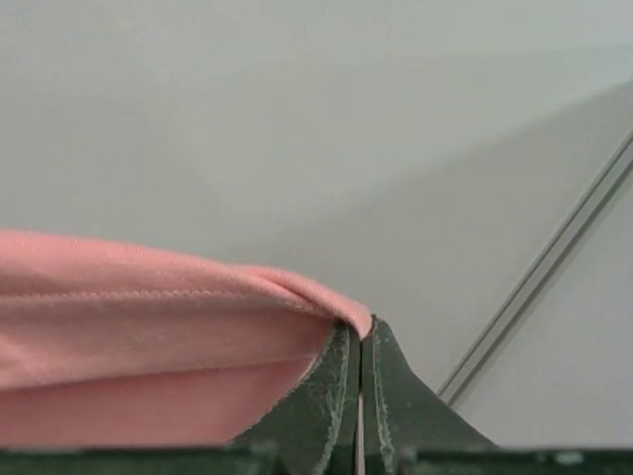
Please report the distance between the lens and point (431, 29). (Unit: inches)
29.5 in
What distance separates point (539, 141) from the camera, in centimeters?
78.0 cm
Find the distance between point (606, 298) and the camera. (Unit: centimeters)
73.0 cm
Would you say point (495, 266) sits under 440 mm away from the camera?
No
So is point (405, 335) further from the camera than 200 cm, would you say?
No
